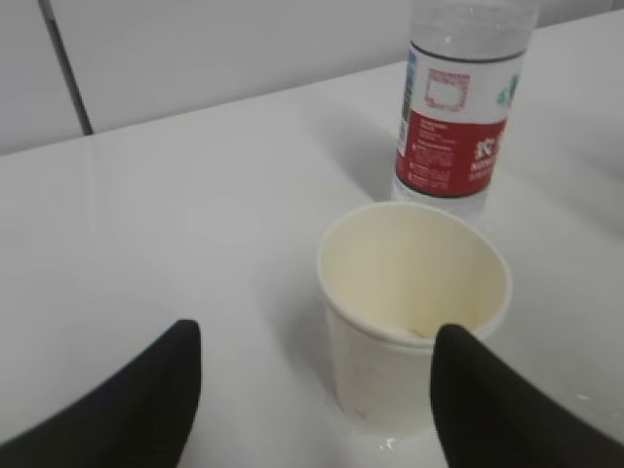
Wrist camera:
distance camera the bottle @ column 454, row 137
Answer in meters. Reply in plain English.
Around 0.270m.
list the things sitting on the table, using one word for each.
cup, bottle
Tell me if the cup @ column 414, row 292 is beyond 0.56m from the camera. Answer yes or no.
No
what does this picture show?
a pale round container and a clear bottle with a red and white label sit on a white surface, with two dark gripper fingers in front.
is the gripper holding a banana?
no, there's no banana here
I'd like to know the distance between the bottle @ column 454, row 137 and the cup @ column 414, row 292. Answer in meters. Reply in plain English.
I get 0.096m.
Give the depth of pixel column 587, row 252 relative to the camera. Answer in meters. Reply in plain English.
Pixel column 587, row 252 sits about 0.300m away.
